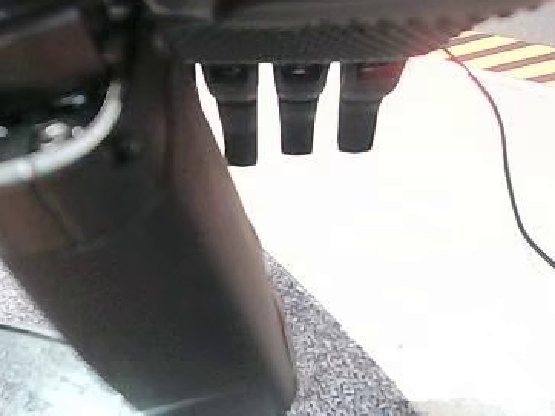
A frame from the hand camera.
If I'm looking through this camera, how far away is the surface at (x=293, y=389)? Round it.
11 cm from the camera.

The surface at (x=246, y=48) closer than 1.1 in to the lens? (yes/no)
no

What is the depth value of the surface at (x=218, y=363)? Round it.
About 9 cm.

